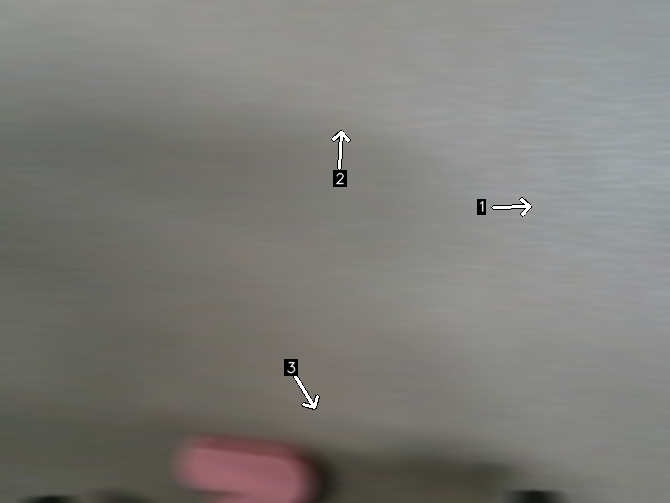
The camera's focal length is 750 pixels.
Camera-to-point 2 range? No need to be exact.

About 15 cm

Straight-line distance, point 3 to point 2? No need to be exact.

About 6 cm

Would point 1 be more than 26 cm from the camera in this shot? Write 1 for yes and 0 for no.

0

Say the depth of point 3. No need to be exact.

About 16 cm

